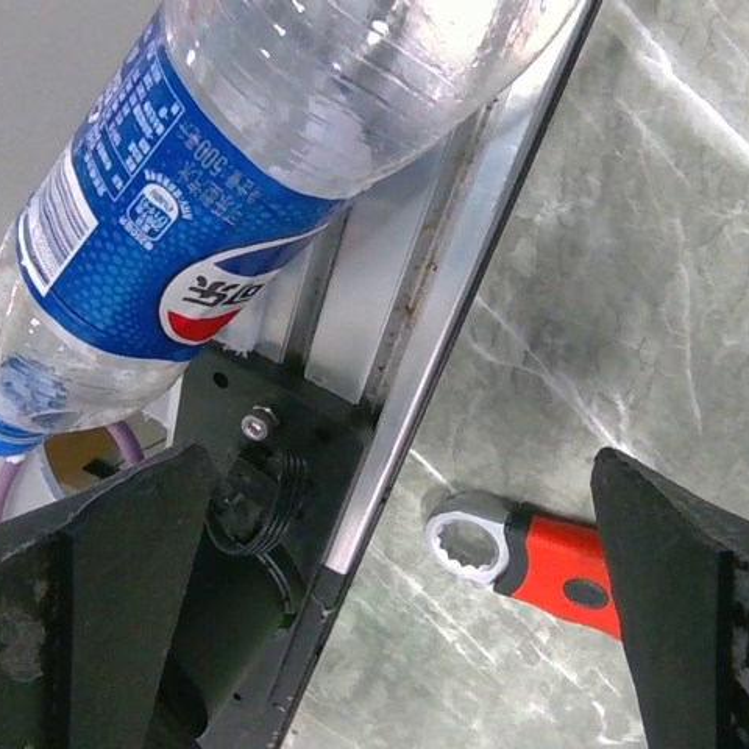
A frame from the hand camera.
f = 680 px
Measured against the claw, the blue cap lies left.
With respect to the gripper tips, the lateral displacement of the bottle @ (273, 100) is 22 mm left.
From the look of it, the blue cap is 226 mm from the camera.
The lateral offset of the blue label from the gripper fingertips is 50 mm left.
